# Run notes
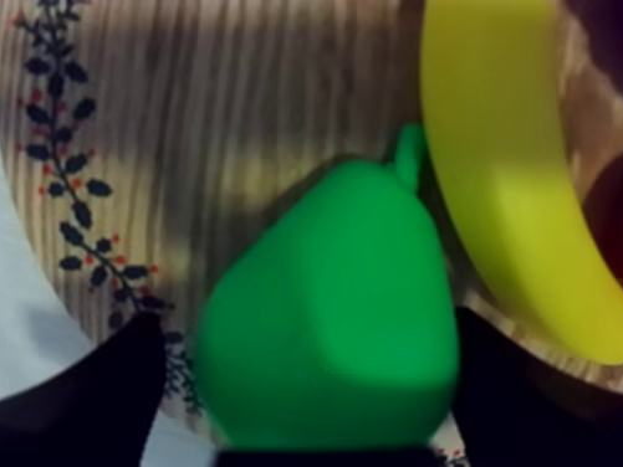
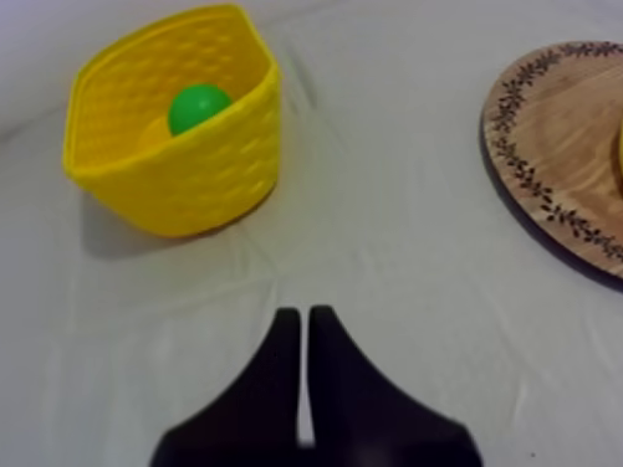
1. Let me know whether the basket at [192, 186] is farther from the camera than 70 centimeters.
No.
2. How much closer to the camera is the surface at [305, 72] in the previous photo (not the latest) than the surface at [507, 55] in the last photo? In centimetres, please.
36.5
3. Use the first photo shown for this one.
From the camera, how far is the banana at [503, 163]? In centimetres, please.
10.4
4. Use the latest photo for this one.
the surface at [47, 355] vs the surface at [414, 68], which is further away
surface at [414, 68]
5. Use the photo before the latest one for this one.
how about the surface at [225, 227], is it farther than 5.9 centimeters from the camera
Yes.
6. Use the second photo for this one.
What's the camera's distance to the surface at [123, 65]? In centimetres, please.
47.6
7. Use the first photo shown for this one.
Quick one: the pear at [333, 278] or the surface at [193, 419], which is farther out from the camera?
surface at [193, 419]
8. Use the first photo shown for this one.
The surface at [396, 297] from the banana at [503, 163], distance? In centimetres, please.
4.0
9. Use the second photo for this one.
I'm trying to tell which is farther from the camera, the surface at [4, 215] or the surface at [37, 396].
surface at [4, 215]
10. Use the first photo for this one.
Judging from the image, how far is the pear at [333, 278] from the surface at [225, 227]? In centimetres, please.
5.0
